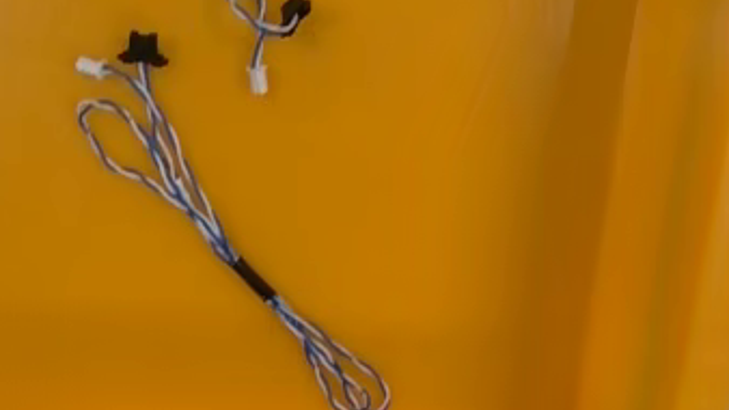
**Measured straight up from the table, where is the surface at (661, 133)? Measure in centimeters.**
2.7

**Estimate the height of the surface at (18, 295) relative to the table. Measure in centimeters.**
0.0

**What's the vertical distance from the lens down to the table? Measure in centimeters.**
28.5

